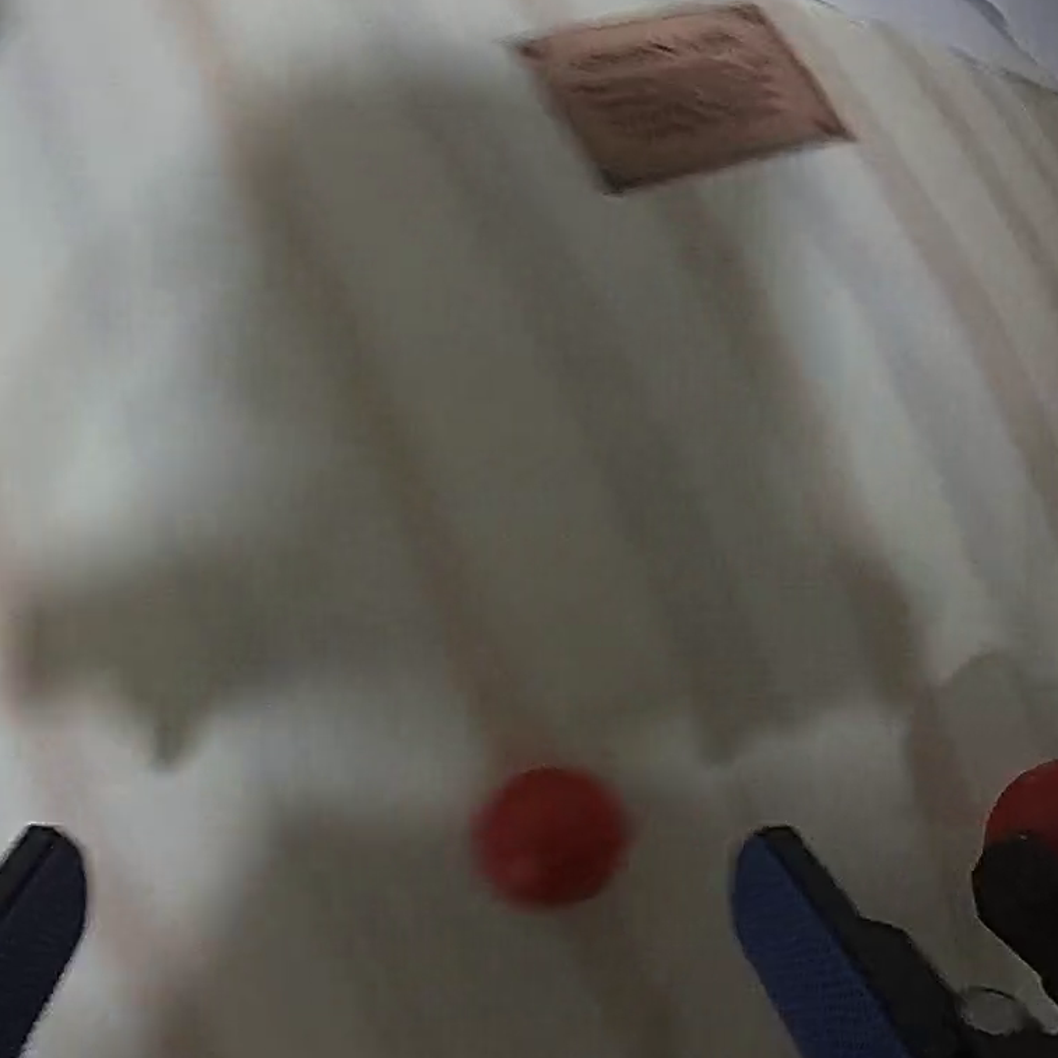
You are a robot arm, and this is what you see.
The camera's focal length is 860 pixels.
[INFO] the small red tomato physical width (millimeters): 26
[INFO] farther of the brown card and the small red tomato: brown card
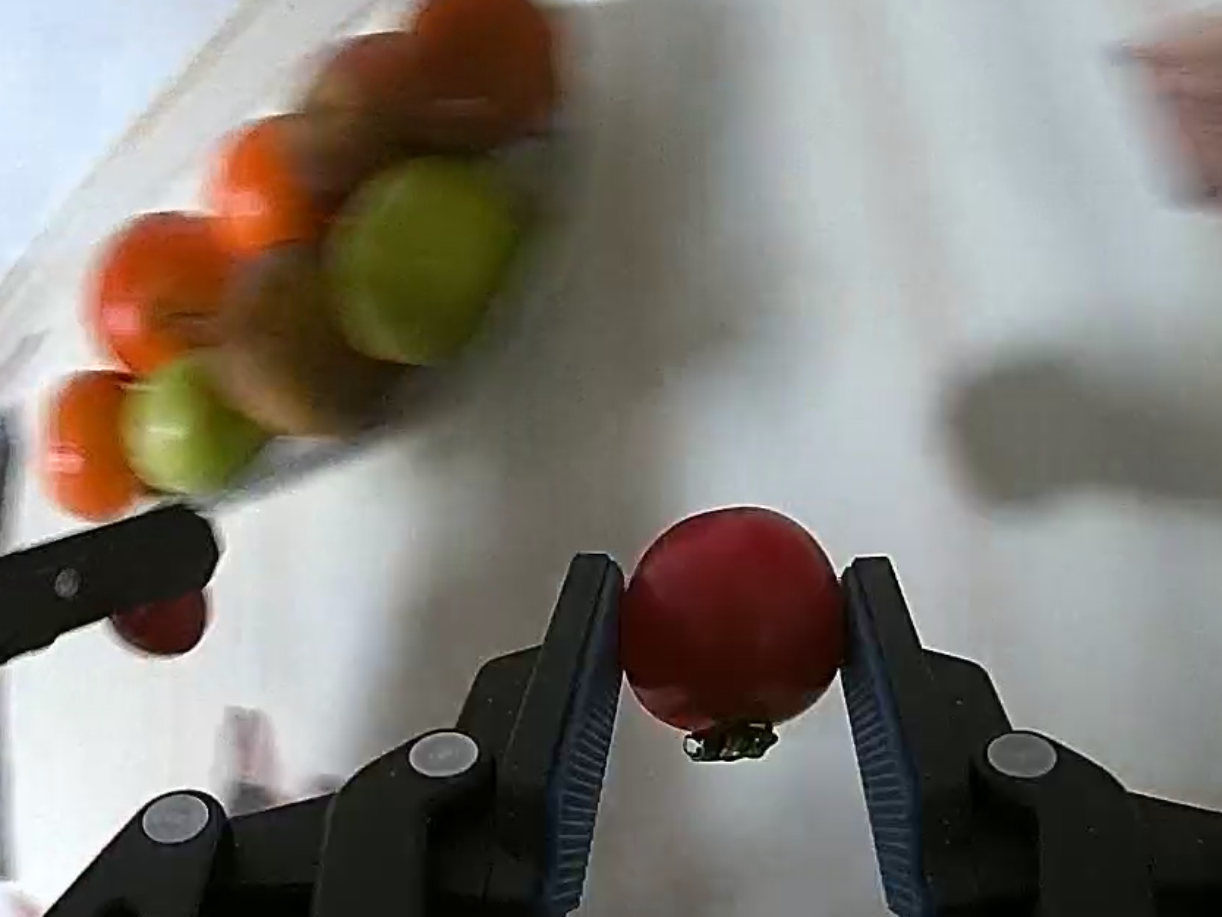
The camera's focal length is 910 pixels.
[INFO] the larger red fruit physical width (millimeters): 31
